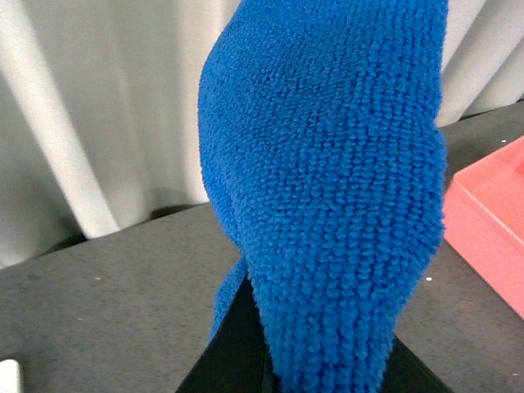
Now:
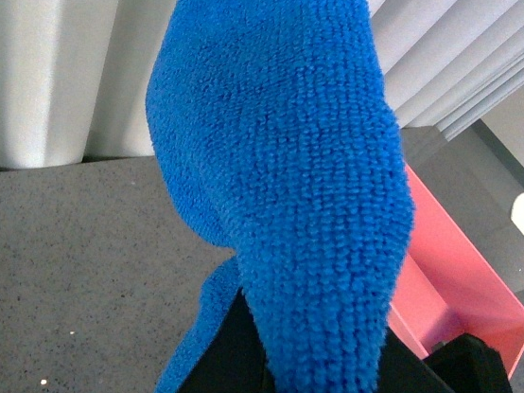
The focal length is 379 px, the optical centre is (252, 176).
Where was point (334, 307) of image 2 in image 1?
on the gripper
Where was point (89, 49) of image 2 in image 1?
hidden
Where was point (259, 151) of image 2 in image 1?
moved
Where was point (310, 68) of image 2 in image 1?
moved
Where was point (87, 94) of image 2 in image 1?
hidden
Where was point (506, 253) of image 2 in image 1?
out of view
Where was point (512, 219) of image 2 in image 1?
out of view
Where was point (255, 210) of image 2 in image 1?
moved
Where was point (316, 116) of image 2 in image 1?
moved
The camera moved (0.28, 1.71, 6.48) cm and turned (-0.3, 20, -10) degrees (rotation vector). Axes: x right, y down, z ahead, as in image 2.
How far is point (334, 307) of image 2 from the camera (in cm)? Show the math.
Match in image 1: it moves with the camera, so can't triangulate
Depth ≈ 5.9 cm
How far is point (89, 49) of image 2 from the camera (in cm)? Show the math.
Match in image 1: hidden, so can't triangulate
Depth ≈ 36.0 cm
